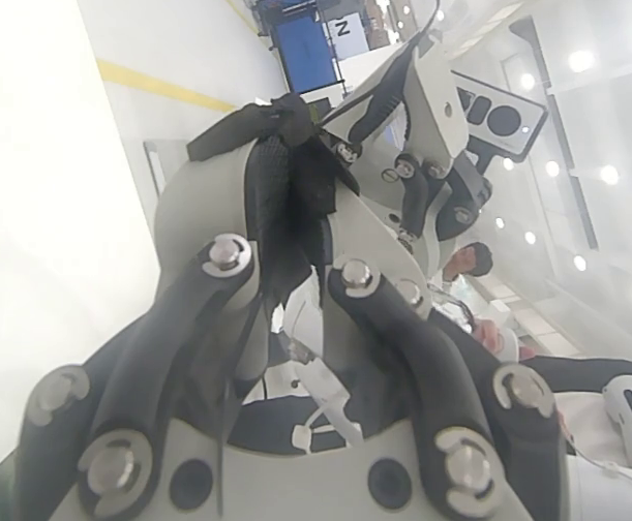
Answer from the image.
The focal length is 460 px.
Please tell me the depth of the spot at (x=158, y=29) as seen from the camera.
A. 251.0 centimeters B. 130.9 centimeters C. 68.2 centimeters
A.
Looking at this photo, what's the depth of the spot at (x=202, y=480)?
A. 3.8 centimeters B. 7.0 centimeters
B.
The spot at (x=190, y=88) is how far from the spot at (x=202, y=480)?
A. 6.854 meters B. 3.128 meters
B.
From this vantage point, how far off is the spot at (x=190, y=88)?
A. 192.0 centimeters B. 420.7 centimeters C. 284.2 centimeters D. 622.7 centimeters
C.
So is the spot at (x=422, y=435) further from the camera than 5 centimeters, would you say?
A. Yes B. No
A.
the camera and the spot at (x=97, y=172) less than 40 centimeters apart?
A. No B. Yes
A.
